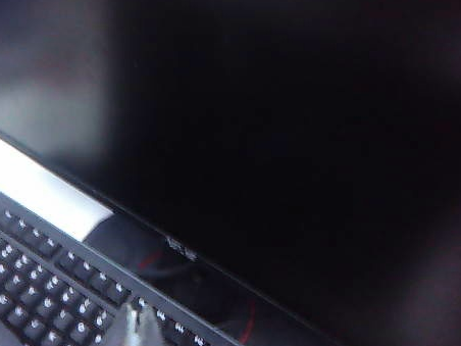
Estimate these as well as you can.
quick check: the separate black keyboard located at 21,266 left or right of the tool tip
left
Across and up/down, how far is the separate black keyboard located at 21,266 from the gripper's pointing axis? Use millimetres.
left: 140, down: 248
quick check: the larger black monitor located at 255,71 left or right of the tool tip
right
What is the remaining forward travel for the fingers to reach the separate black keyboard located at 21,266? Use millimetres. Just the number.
234
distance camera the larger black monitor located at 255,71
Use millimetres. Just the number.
229
